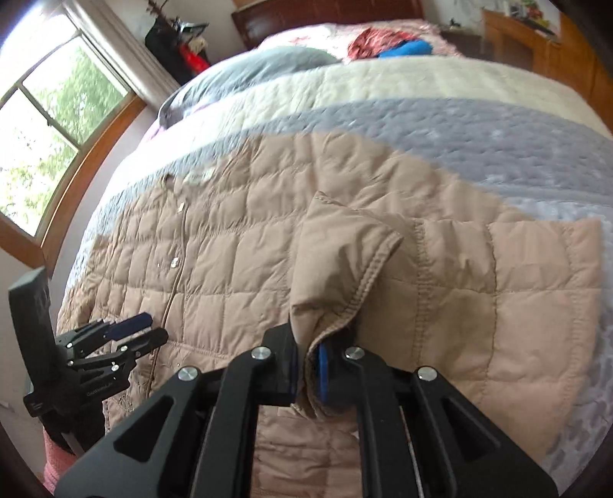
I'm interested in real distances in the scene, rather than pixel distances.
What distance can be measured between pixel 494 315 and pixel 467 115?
0.239 m

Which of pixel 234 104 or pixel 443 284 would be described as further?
pixel 234 104

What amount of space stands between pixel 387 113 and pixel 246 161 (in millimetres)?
182

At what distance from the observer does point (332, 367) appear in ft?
0.247

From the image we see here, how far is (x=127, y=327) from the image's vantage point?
0.187 m

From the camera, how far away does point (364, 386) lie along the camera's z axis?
2.38 inches

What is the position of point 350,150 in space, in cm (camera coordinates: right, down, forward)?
(4.1, -9.4, 20.3)

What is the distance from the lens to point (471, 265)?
12.9 cm

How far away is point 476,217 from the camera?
0.487 ft

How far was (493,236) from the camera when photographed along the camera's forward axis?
13.7 cm

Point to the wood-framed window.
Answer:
(49,111)

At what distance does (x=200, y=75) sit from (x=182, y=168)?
69.5 cm

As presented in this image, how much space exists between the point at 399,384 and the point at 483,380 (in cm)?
10.1

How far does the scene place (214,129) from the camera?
39.1 centimetres

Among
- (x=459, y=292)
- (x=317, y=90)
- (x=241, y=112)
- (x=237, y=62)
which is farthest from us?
(x=237, y=62)

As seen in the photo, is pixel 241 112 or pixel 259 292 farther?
pixel 241 112

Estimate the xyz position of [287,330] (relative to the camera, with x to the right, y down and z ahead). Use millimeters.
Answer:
(-8, 33, 94)

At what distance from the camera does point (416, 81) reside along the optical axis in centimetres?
26.0
